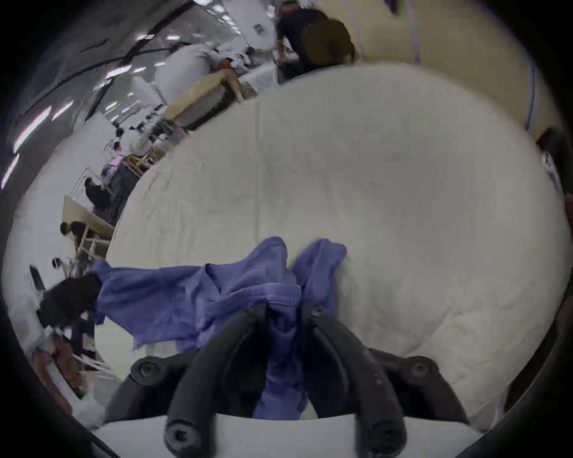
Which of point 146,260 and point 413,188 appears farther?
point 146,260

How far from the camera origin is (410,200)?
190mm

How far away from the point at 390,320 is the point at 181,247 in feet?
1.22

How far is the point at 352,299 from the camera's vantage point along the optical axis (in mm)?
166

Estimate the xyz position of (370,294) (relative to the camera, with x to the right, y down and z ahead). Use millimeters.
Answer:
(91, 71, 161)

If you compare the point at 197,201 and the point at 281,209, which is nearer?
the point at 281,209

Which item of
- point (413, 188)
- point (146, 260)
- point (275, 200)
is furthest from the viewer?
point (146, 260)

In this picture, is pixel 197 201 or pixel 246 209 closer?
pixel 246 209

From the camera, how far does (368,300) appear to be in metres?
0.16

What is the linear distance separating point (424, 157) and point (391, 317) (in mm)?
259

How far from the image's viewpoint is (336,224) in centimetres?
21.5

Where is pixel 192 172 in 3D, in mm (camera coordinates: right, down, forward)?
(-306, -185, 476)

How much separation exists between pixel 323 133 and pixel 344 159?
109mm

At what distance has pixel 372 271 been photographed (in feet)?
0.56

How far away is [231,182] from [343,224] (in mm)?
258

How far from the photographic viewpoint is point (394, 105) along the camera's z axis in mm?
304

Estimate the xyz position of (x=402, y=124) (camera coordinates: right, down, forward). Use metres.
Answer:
(0.248, -0.225, 0.262)

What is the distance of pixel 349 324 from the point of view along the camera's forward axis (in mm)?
154

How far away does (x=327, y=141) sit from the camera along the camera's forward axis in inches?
12.02

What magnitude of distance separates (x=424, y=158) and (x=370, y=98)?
0.29m

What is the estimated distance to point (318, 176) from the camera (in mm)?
266

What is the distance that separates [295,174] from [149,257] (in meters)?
0.41

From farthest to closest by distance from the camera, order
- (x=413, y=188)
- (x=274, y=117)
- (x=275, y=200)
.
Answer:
(x=274, y=117), (x=275, y=200), (x=413, y=188)
